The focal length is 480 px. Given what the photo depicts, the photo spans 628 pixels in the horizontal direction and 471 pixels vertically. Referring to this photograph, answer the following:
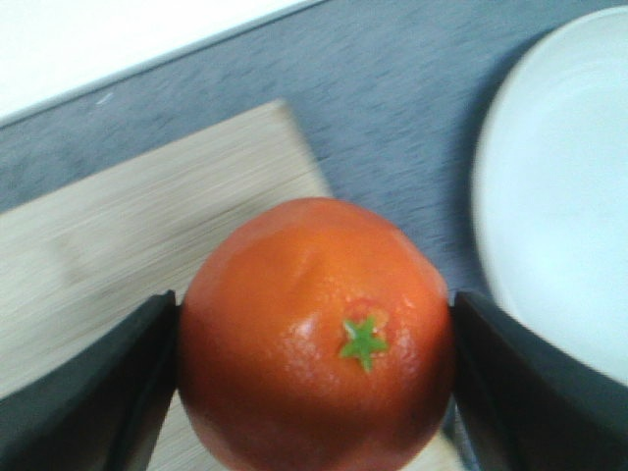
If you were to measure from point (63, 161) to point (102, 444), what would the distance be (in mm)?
150

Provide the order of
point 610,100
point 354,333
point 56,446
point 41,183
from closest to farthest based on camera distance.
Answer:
point 56,446
point 354,333
point 41,183
point 610,100

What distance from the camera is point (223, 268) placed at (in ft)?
0.333

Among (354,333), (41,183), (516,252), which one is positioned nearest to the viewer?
(354,333)

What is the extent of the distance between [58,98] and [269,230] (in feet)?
0.445

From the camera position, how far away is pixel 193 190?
190 mm

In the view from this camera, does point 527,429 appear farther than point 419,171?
No

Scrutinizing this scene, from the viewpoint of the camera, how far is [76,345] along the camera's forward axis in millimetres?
172

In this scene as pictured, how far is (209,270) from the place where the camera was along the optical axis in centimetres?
10.5

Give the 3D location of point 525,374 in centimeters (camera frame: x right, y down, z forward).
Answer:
(3.5, 2.6, 8.0)

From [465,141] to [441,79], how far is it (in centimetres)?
3.4

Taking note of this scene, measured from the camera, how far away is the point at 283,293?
0.300 ft

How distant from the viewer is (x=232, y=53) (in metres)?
0.220

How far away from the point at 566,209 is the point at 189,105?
187 mm

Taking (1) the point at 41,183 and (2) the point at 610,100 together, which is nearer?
(1) the point at 41,183

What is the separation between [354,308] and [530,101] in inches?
7.57

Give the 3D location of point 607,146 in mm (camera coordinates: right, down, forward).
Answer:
(152, -35, 252)

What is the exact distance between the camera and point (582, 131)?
24.9 cm

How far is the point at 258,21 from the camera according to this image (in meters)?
0.215

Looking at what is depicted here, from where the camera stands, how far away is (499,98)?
0.715 ft

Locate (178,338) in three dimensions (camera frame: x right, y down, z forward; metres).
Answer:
(-0.030, 0.027, 0.107)

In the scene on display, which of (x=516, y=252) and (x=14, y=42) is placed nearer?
(x=14, y=42)

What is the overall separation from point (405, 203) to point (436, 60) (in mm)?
77
